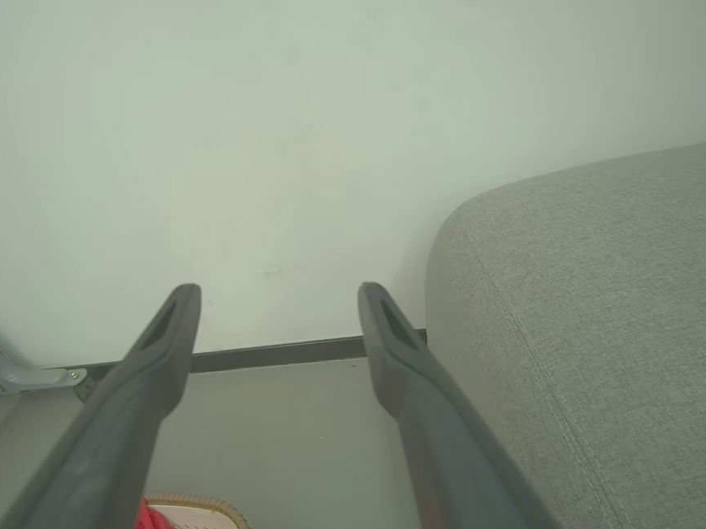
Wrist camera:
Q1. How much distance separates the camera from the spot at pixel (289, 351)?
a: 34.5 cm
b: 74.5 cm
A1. b

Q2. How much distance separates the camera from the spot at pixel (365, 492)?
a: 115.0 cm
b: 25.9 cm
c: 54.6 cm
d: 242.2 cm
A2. c

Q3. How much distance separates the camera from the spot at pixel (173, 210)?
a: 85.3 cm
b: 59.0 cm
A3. b

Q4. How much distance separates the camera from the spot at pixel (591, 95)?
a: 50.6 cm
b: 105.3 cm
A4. a

